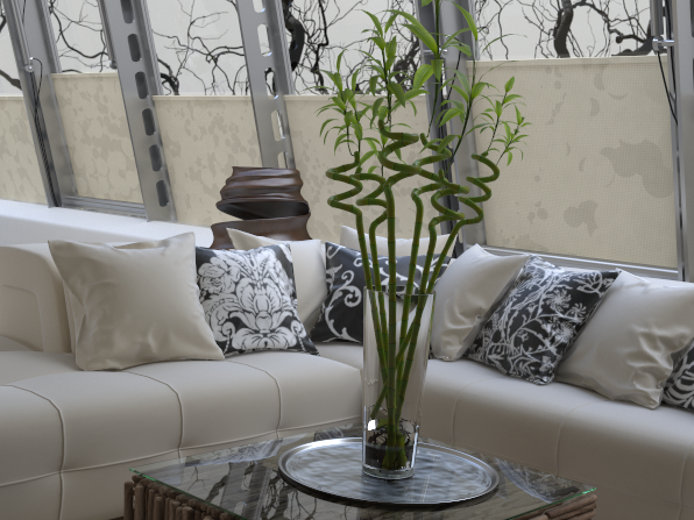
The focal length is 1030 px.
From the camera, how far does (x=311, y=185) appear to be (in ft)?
23.7

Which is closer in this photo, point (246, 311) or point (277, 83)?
point (246, 311)

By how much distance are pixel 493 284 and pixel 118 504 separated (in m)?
1.80

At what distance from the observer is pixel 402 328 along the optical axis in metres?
2.79

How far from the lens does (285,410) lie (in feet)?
12.8

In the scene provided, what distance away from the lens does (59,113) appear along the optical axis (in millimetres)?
9275

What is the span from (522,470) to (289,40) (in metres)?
4.62

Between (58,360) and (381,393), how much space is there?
1564 millimetres

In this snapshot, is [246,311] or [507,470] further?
[246,311]

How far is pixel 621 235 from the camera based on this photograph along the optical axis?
18.5 ft

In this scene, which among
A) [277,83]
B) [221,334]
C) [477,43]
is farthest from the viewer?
[277,83]

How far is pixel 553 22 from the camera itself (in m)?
5.57

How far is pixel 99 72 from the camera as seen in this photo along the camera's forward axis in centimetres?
859

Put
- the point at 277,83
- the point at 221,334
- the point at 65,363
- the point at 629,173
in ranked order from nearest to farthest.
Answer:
the point at 65,363
the point at 221,334
the point at 629,173
the point at 277,83

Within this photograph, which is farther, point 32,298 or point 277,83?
point 277,83

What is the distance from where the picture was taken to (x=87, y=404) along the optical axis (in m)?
3.33

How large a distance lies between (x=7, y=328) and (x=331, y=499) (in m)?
2.27

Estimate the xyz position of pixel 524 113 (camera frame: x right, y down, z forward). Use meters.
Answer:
(1.00, -0.83, 5.80)

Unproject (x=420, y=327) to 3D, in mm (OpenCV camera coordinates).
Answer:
(201, 183, 2811)

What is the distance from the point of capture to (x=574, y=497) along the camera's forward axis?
2875 millimetres

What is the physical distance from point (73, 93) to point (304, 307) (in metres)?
5.17

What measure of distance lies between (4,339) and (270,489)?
195 centimetres

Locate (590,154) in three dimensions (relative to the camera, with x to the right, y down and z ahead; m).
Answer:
(1.32, -0.57, 5.59)
